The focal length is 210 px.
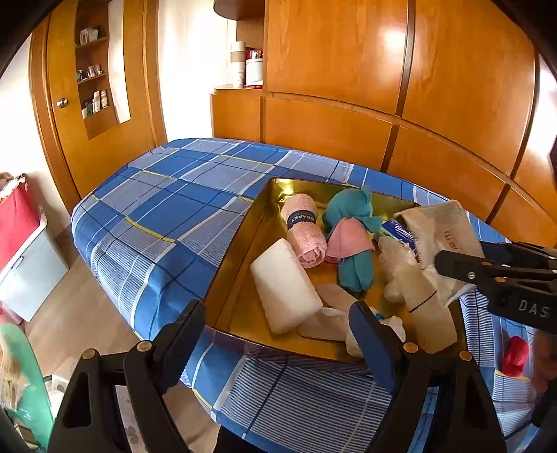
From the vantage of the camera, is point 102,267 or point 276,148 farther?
point 276,148

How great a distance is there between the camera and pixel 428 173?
44.4 centimetres

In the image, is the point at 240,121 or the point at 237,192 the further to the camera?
the point at 240,121

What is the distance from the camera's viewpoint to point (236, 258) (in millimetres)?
252

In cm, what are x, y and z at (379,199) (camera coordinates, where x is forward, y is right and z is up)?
(33.1, 17.5, 7.5)

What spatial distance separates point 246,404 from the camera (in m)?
0.162

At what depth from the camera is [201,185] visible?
1.375 ft

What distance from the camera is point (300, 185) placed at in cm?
35.3

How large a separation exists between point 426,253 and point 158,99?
6.352 ft

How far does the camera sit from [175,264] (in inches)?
10.21

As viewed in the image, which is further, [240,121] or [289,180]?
[240,121]

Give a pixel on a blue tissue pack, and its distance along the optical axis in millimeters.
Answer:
(400, 232), 285 millimeters

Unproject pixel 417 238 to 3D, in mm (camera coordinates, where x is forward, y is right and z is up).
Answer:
(148, 115, 4)

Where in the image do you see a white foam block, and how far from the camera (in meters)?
[283,284], 0.215 meters

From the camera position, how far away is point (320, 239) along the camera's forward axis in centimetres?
25.3

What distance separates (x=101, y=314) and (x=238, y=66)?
131.3 cm

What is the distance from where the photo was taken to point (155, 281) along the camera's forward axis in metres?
0.240

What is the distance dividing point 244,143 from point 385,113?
1.370 feet

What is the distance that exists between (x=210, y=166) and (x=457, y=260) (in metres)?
0.520

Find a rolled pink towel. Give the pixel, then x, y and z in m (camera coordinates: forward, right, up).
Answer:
(303, 233), at (0.259, 0.032, 0.012)

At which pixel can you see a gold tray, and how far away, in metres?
(240, 251), 0.261 metres
